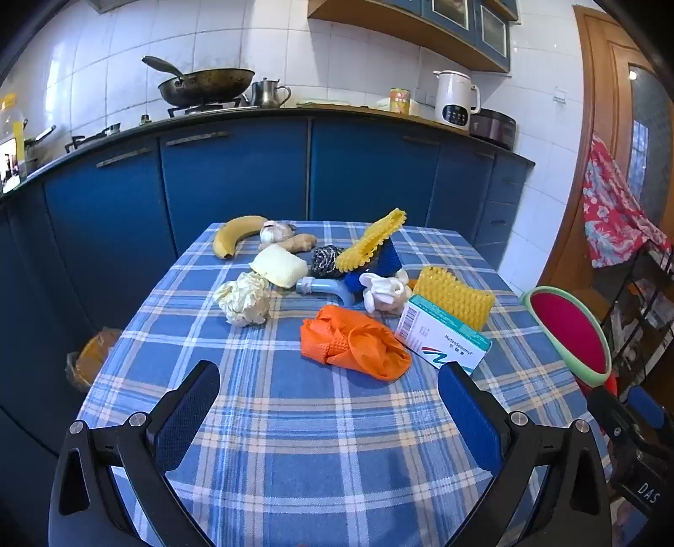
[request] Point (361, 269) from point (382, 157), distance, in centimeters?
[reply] About 56.5 cm, straight-line.
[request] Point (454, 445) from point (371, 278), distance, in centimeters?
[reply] About 18.1 cm, straight-line.
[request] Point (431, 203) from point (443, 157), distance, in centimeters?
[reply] About 18.5 cm, straight-line.
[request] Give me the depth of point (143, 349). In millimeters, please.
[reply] Point (143, 349) sits about 221 mm away.
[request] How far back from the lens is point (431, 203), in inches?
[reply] Point (431, 203) sits about 34.6 in away.
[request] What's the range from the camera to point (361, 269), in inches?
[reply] About 11.4 in from the camera.
